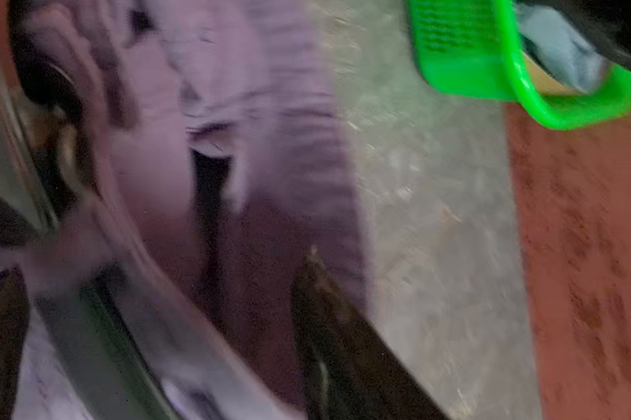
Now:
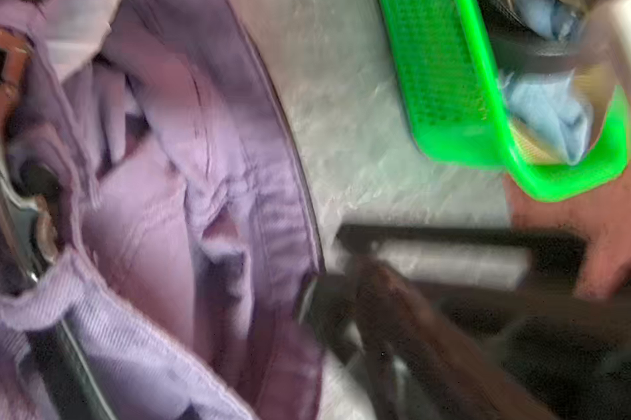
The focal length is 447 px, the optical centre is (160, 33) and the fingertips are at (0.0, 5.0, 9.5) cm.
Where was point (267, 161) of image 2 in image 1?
[295, 73]
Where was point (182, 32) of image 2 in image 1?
out of view
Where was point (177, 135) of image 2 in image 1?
[181, 38]
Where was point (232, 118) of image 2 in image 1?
[252, 28]
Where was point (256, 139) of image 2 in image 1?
[283, 51]
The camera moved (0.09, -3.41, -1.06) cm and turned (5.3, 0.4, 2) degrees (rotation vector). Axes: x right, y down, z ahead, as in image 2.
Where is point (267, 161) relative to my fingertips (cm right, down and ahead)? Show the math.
In image 1: (295, 73)
Lens distortion: small, but non-square pixels can throw off triangulation
Depth by eye ≈ 30.8 cm
Right of the camera ≈ 7.4 cm
Down from the camera ≈ 8.3 cm
Offset = (right, down, depth) - fingertips = (7.4, 8.3, 30.8) - (0.0, 5.0, 9.5) = (7.4, 3.3, 21.3) cm
If I closed now, would that point be between the fingertips? no
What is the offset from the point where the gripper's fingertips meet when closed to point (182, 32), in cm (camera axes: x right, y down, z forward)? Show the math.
In image 1: out of view, so can't triangulate
Depth by eye ≈ 29.1 cm
Right of the camera = (x - centre x) × depth / focal length = (182 - 160) × 29.1 / 447 = 1.4 cm
Down from the camera = (y - centre y) × depth / focal length = (32 - 33) × 29.1 / 447 = -0.1 cm
Offset = (right, down, depth) - fingertips = (1.4, -0.1, 29.1) - (0.0, 5.0, 9.5) = (1.4, -5.1, 19.6) cm
If I closed now, would that point be between the fingertips? no
